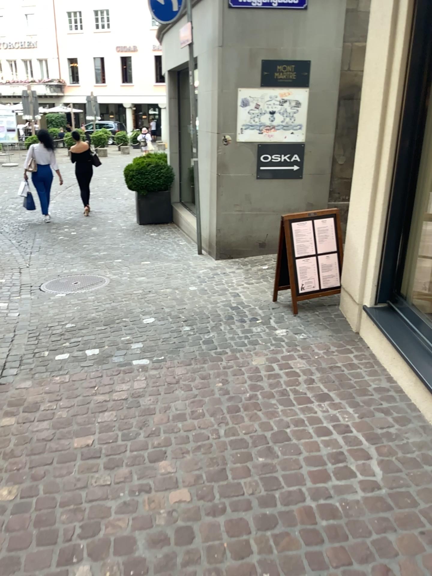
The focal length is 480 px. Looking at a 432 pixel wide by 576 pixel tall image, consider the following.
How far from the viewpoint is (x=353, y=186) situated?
3699mm

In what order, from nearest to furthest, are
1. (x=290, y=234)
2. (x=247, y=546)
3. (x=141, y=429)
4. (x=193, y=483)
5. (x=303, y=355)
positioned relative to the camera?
(x=247, y=546), (x=193, y=483), (x=141, y=429), (x=303, y=355), (x=290, y=234)

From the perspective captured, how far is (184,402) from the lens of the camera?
2.82m

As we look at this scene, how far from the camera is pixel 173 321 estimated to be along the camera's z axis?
13.2 ft

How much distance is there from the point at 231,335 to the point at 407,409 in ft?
4.82

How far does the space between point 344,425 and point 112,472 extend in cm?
120

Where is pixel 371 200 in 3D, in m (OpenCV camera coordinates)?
(1.14, -0.59, 3.48)

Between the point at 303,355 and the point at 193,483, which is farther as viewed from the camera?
the point at 303,355

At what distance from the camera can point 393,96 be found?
3.09 metres

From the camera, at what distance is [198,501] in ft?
6.65

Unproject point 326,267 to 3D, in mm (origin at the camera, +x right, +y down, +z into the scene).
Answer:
(975, -122, 4191)

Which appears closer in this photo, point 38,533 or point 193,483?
point 38,533

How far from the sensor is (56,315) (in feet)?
14.0

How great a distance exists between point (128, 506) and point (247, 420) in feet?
2.70

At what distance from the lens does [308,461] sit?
2.25m

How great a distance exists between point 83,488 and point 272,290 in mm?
2637

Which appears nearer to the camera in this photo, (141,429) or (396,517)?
(396,517)

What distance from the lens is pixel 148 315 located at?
13.7 ft

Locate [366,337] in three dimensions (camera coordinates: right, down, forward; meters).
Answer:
(1.10, 0.41, 3.48)

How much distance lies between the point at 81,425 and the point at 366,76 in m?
3.03

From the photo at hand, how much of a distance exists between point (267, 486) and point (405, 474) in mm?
618

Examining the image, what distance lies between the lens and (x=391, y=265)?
3377 mm

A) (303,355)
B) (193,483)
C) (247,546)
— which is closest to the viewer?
(247,546)
